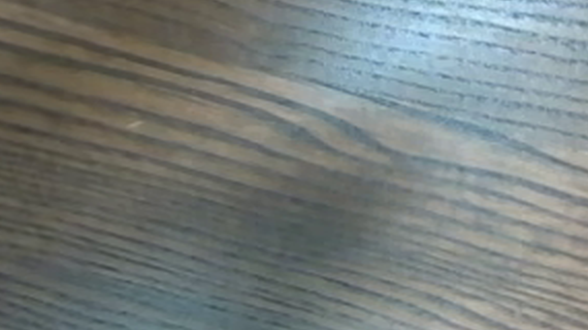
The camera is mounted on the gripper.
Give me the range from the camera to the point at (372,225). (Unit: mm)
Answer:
approx. 203 mm
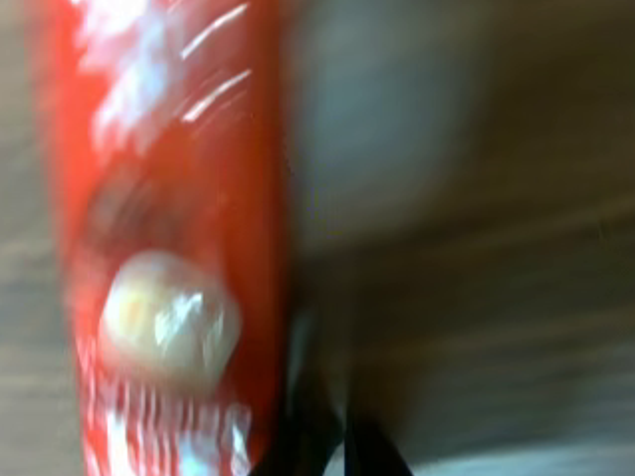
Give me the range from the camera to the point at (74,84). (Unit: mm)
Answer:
approx. 78 mm
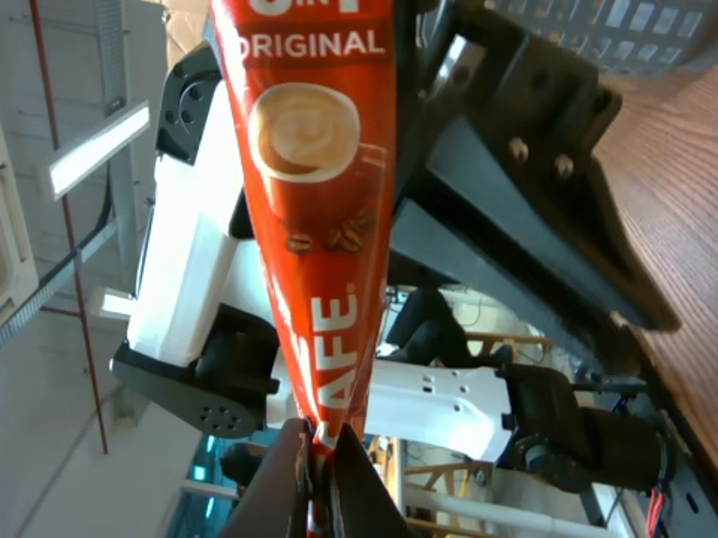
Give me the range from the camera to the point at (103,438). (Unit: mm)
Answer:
approx. 5173 mm
